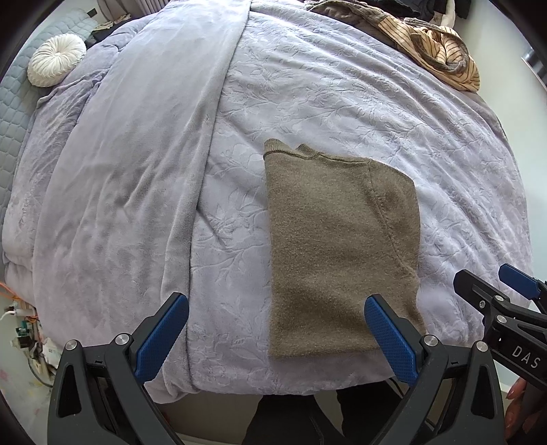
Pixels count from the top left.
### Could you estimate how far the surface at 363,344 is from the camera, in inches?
8.6

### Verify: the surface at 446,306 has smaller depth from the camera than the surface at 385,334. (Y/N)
N

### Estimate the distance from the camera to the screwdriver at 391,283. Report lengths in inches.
screwdriver not visible

